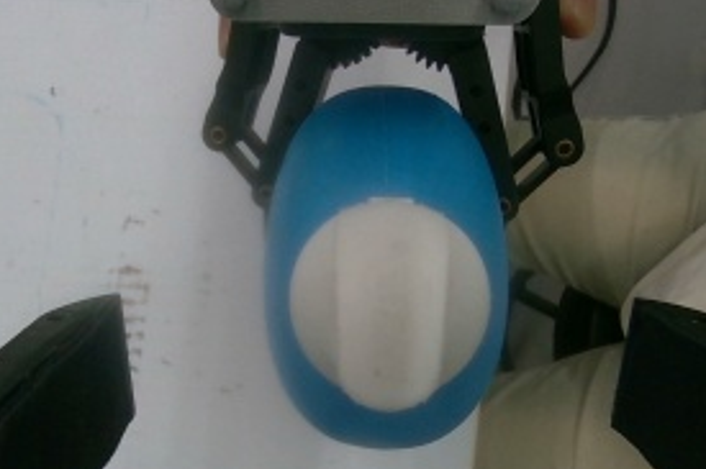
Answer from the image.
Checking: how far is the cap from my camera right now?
9.7 cm.
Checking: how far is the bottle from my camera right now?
11.5 cm.
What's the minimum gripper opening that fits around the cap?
3.7 cm.
